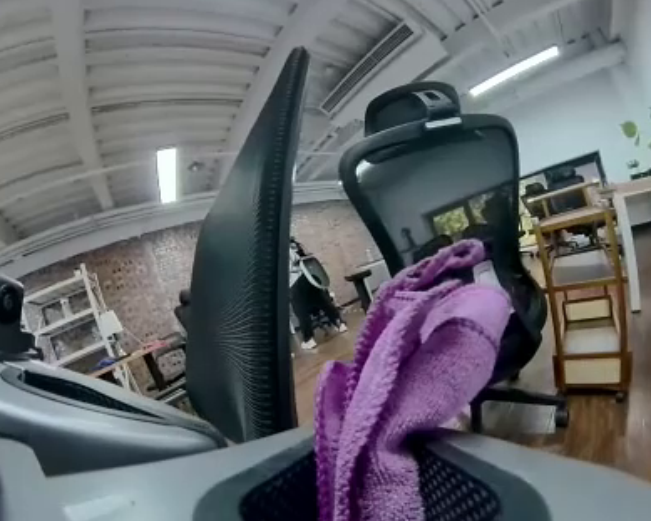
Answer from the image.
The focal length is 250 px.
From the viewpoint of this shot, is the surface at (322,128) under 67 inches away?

no

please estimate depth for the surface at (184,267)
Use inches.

Somewhere near 152.9 inches.

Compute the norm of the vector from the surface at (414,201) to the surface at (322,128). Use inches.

Best guess: 148.6 inches.

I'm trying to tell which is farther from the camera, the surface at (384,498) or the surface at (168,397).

The surface at (168,397), by depth.

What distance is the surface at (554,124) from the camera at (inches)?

About 108.8 inches from the camera.

